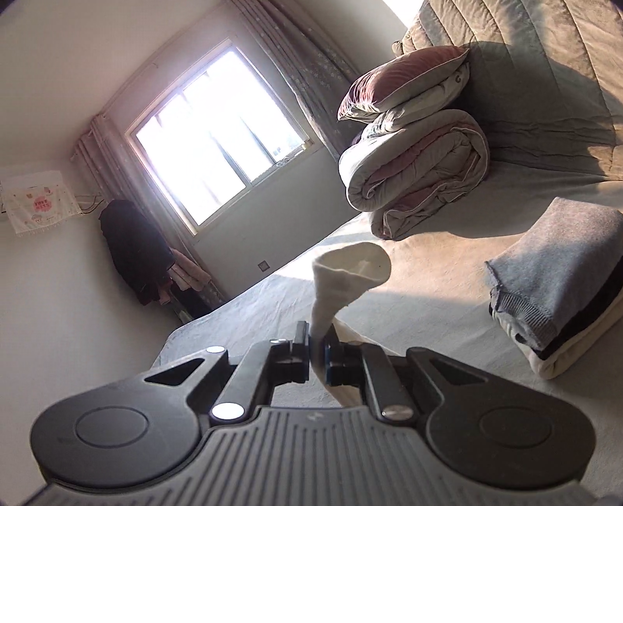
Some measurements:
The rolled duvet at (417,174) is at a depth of 0.83 m.
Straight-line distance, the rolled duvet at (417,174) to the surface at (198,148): 2.30 m.
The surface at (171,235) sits 2.50 m from the camera.
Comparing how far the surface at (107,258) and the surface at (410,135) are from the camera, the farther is the surface at (107,258).
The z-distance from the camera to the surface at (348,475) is 0.04 m.
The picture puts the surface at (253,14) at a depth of 1.79 m.
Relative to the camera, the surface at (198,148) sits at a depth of 2.46 m.
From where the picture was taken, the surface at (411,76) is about 0.72 m away.
